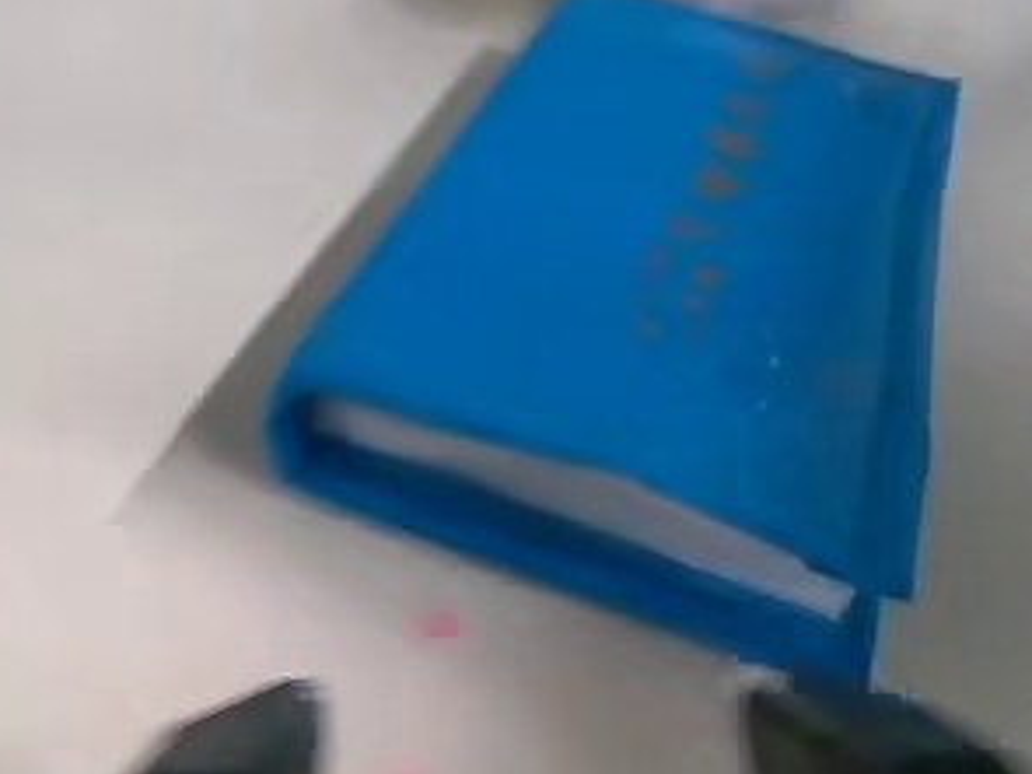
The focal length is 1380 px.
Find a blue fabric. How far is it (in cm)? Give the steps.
Position in the image: (662, 274)
Opposite edges: (408, 205), (929, 401)
Apparent span = sqrt((929 - 408)^2 + (401 - 205)^2) = 557 px
Actual span: about 8.3 cm
Distance = focal length * actual span / apparent span = 1380 * 8.3 / 557 = 20.6 cm
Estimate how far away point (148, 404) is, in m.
0.19
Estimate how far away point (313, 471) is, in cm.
18.5
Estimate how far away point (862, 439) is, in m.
0.19
